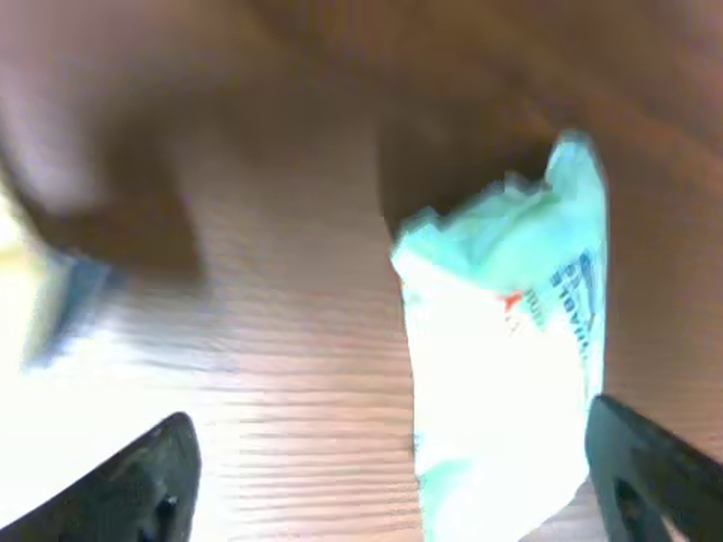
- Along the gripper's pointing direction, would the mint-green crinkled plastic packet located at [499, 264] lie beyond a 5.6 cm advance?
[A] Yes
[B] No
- B
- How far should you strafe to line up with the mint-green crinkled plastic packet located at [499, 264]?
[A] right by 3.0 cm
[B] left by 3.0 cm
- A
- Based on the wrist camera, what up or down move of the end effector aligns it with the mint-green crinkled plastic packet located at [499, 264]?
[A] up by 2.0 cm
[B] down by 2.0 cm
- A
